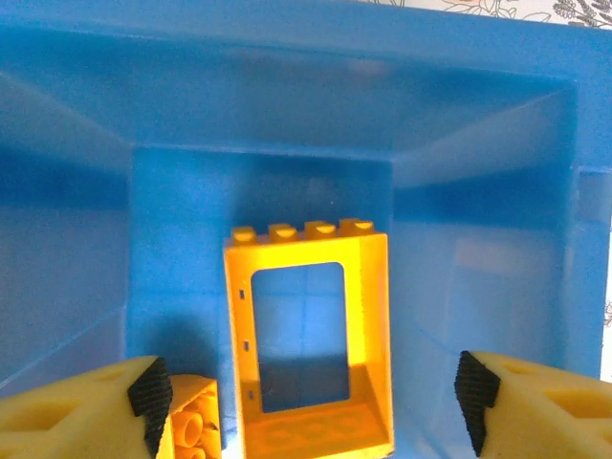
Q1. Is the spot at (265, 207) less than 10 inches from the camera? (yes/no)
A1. yes

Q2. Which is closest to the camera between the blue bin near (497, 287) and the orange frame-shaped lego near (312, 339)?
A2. the blue bin

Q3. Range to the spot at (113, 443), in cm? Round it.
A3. 7 centimetres

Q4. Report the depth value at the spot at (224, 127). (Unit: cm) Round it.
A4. 14 centimetres

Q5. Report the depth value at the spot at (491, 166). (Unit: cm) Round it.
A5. 12 centimetres

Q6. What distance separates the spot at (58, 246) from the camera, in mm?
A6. 118 millimetres

